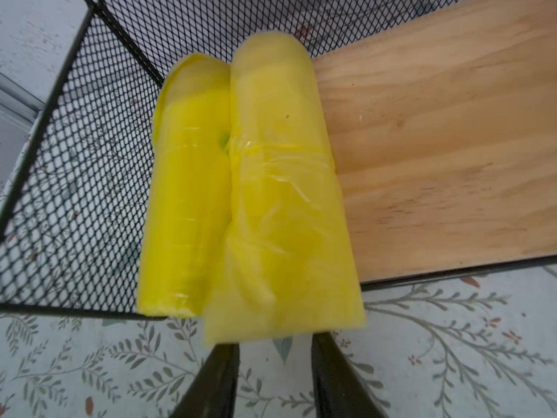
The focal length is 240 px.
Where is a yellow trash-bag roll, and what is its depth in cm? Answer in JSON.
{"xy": [187, 217], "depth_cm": 11.3}
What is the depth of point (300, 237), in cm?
8.8
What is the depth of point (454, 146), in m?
0.120
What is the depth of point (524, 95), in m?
0.120
